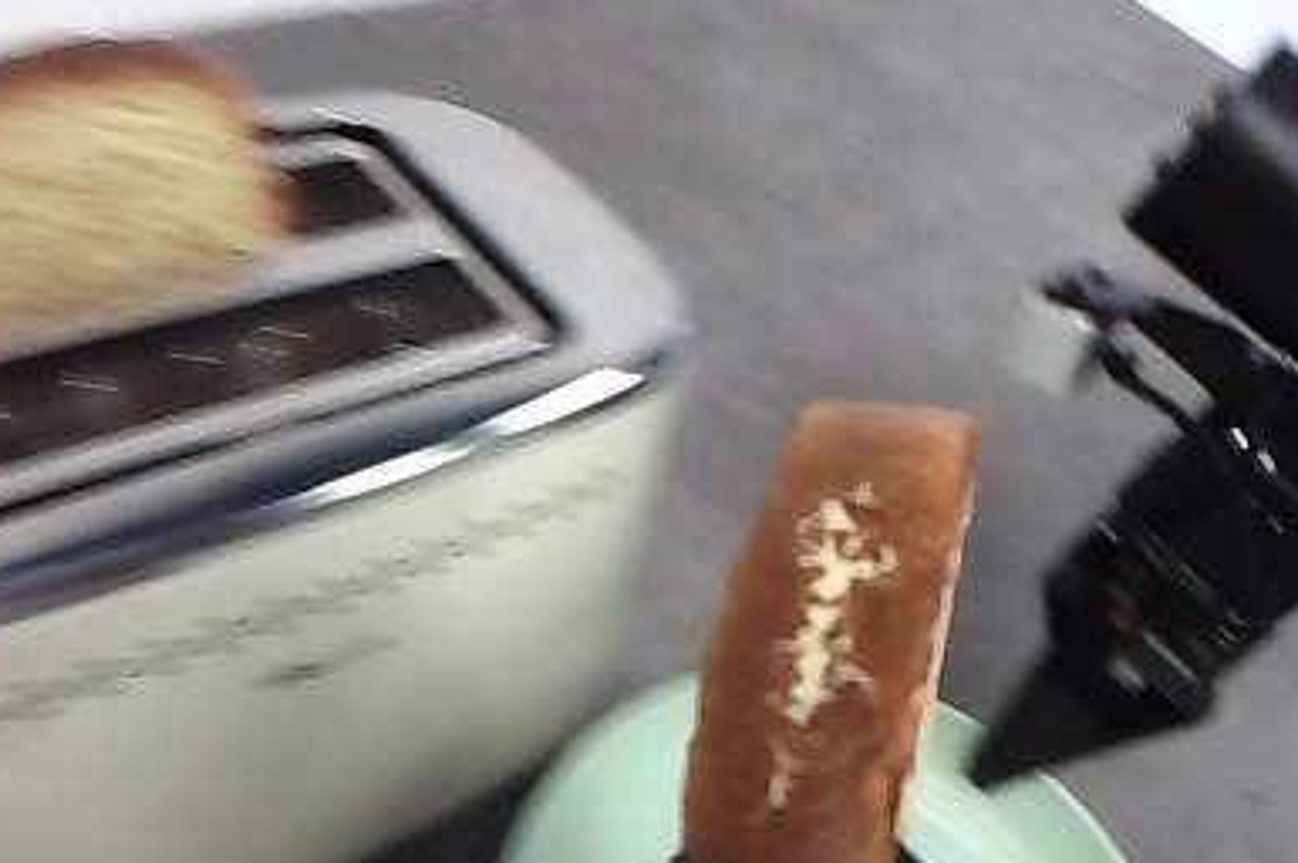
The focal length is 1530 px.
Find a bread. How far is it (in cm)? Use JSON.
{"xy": [42, 193], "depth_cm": 36.9}
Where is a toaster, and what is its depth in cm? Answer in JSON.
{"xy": [102, 632], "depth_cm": 32.8}
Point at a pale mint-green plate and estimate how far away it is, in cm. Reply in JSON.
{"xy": [1023, 857], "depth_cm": 50.6}
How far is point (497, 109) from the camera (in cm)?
82.5
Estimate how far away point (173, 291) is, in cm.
38.4
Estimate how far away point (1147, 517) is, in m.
0.46
